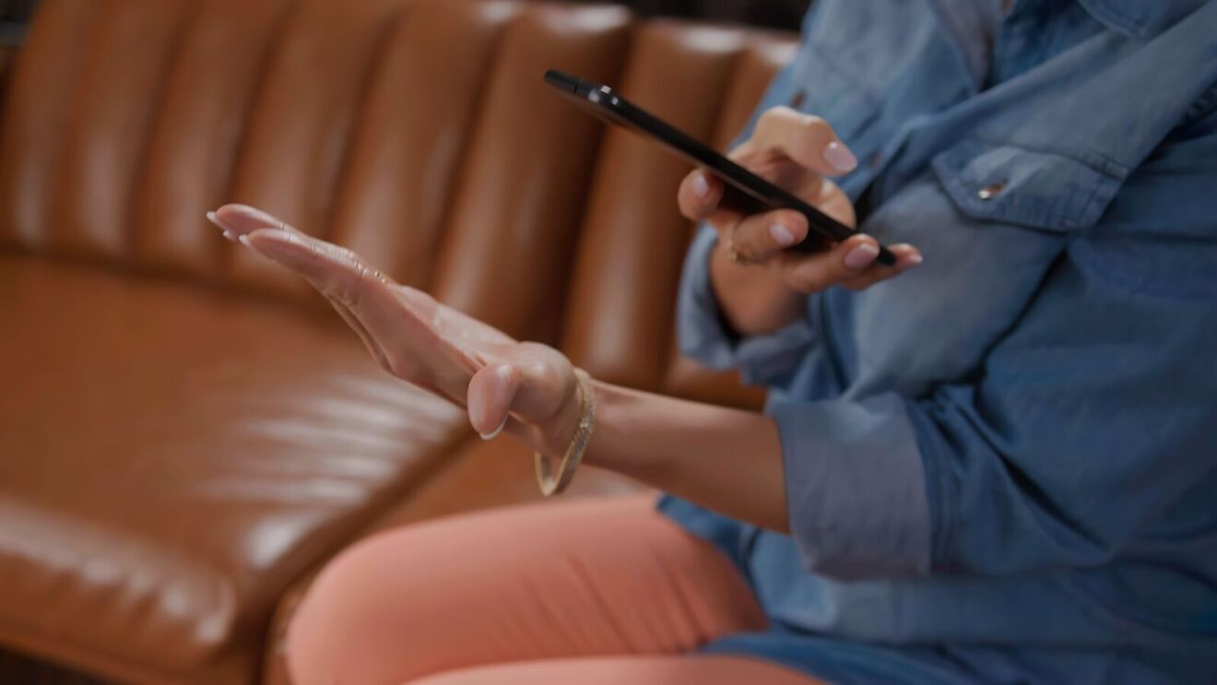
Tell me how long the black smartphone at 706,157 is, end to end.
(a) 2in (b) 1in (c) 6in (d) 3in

(c)

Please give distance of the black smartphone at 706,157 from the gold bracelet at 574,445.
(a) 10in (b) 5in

(b)

